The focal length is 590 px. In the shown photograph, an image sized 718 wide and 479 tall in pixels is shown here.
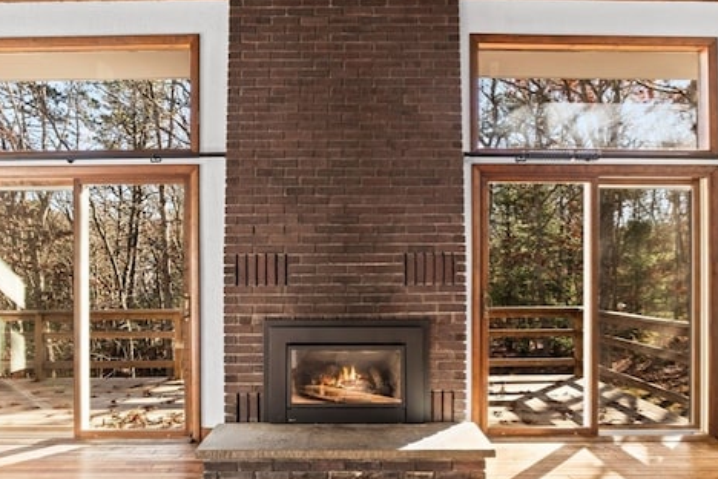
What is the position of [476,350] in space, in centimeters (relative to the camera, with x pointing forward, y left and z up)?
(426, -85, -81)

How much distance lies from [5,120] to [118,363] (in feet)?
6.53

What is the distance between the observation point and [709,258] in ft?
14.3

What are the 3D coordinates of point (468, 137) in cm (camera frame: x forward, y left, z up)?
(435, -79, 73)

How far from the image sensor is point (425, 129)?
4.15 meters

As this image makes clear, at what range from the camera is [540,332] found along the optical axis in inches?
171

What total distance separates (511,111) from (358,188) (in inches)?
52.1

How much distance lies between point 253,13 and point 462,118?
1640mm

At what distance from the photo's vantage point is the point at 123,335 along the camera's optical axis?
14.2ft

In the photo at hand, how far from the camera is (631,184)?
176 inches

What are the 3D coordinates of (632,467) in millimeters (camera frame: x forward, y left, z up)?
(3678, -1716, -1429)

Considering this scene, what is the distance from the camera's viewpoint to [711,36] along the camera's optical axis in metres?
4.48

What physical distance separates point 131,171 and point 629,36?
3.76 metres

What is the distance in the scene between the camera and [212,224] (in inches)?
168

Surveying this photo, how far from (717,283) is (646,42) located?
183 centimetres

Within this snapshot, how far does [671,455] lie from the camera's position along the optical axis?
3932 millimetres

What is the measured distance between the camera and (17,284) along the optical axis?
4.35 metres

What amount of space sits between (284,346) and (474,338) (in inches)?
53.8
